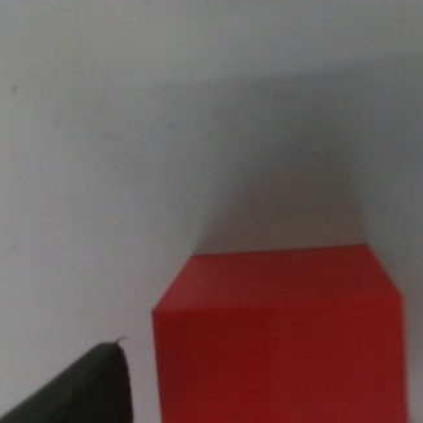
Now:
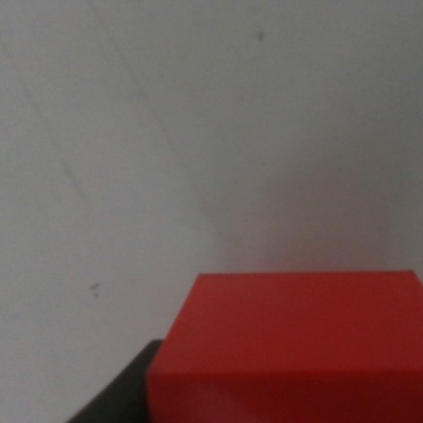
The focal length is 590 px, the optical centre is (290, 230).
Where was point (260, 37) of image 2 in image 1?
out of view
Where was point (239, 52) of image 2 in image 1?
out of view
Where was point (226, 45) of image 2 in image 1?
out of view
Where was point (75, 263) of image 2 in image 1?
out of view
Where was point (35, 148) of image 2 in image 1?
out of view
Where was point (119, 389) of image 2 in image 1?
on the gripper
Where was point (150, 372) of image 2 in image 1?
on the gripper
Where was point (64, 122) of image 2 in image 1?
out of view
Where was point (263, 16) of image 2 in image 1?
out of view
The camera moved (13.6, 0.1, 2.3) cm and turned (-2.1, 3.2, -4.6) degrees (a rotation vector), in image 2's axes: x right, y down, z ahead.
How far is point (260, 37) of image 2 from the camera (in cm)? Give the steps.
In image 1: out of view, so can't triangulate
Depth by eye ~ 15.4 cm
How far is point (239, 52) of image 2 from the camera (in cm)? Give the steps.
In image 1: out of view, so can't triangulate
Depth by eye ~ 15.4 cm
